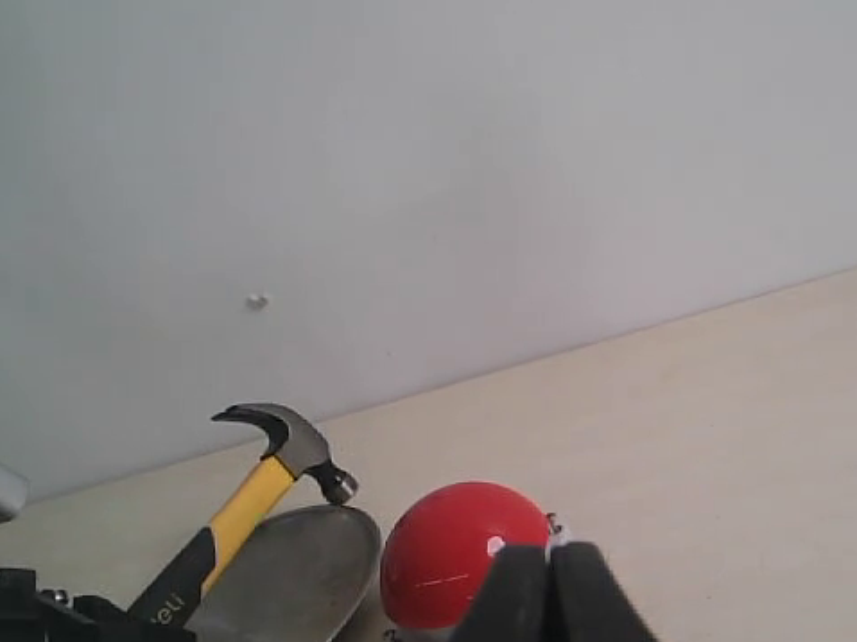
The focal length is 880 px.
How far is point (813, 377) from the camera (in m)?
0.555
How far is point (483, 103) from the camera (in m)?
0.633
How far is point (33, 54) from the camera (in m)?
0.662
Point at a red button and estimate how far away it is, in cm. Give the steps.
Pixel: (452, 551)
Edge pixels: (387, 619), (515, 491)
Span in the image = √((515 - 387)² + (619 - 491)²) = 181 px
Actual span ≈ 9.0 cm
Depth = focal length · actual span / span in the image = 880 · 9.0 / 181 = 43.8 cm
